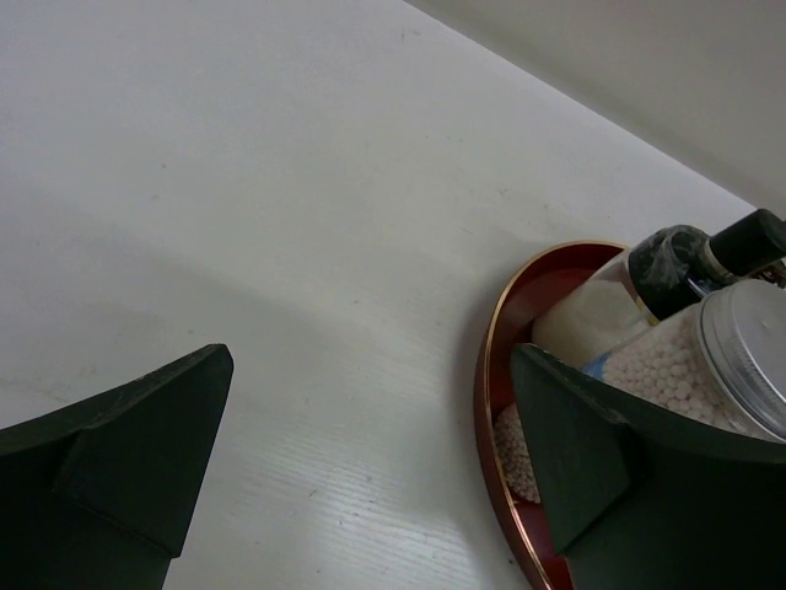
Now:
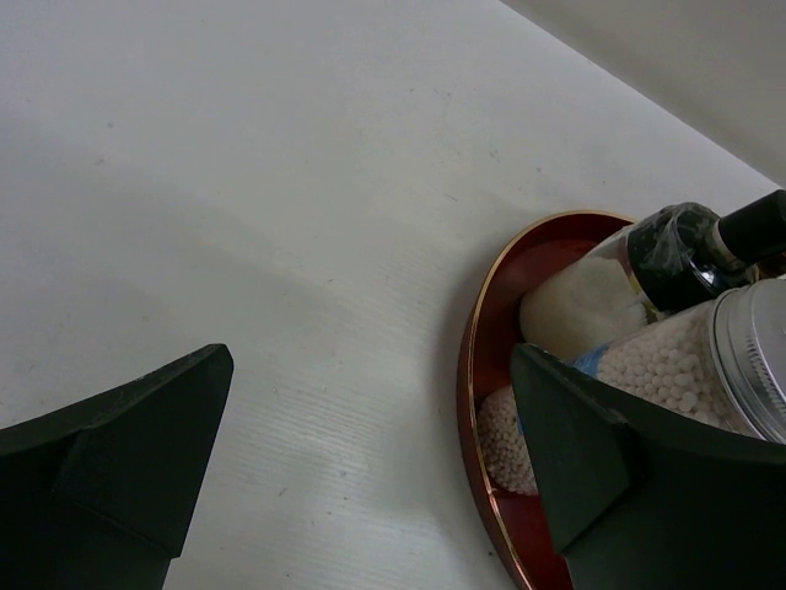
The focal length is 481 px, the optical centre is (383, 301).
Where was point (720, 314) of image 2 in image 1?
[706, 311]
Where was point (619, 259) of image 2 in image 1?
[622, 281]
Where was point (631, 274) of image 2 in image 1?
[634, 293]
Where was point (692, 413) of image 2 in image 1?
[687, 400]
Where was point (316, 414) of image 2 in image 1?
[343, 423]
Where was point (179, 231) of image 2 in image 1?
[221, 257]
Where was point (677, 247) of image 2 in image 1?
[672, 263]
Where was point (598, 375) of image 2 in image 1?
[603, 376]
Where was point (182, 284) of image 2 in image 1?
[223, 303]
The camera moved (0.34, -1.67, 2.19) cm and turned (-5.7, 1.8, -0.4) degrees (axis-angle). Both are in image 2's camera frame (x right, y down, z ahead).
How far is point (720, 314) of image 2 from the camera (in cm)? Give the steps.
Match in image 1: (706, 311)
Lens distortion: small
Corrected for the turn = (706, 311) rotated by (5.7, -1.8, 0.4) degrees = (685, 266)
Parallax in y = 266 - 314 = -48 px
Pixels from centre = 266 - 301 = -35 px
Depth = (focal length × move down - pixels from centre × move ahead) / parallax = (481 × (-1.67) - (-35) × 2.19) / (-48) = (-803.27 - (-76.65)) / (-48) = -726.62 / (-48) = 15.1 cm
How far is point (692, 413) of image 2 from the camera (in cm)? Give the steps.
Match in image 1: (687, 400)
Lens distortion: small
Corrected for the turn = (687, 400) rotated by (5.7, -1.8, 0.4) degrees = (661, 352)
Parallax in y = 352 - 413 = -61 px
Pixels from centre = 352 - 301 = 51 px
Depth = (focal length × move down - pixels from centre × move ahead) / parallax = (481 × (-1.67) - 51 × 2.19) / (-61) = (-803.27 - 111.69) / (-61) = -914.96 / (-61) = 15.0 cm
